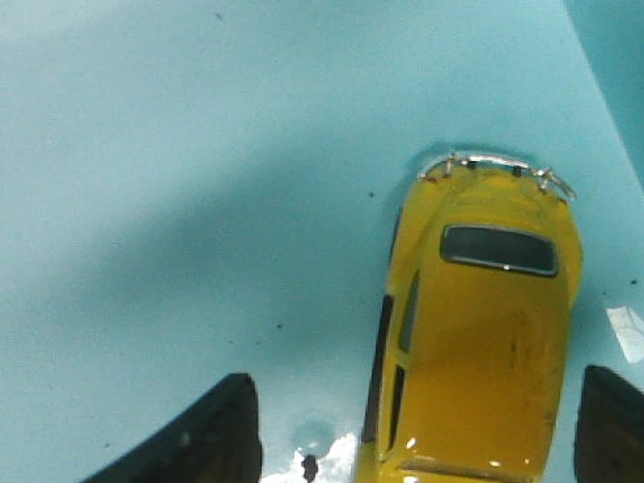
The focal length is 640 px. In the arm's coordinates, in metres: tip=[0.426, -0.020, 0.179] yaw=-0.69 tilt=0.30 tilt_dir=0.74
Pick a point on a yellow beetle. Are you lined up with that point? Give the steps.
Yellow beetle: at (483, 283)
Going straight down, the gripper lands at: (408, 420)
Gap right in the picture ≈ 0.015 m
Gap up in the picture ≈ 0.028 m
Picture right, in the arm's axes = (cos(yaw), sin(yaw)) = (cos(-0.69), sin(-0.69)) = (0.771, -0.637)
Picture up, in the arm's axes = (-sin(yaw), cos(yaw)) = (0.637, 0.771)
Move = gap right · picture right + gap up · picture up = 0.015 · (0.771, -0.637) + 0.028 · (0.637, 0.771) = (0.029, 0.012) m
New position = tip + move = (0.426, -0.020) + (0.029, 0.012) = (0.455, -0.008) m
Distance to move = √(0.029² + 0.012²) = 0.031 m
Lined up (within 0.02 m)? 0.031 ≥ 0.02, so no
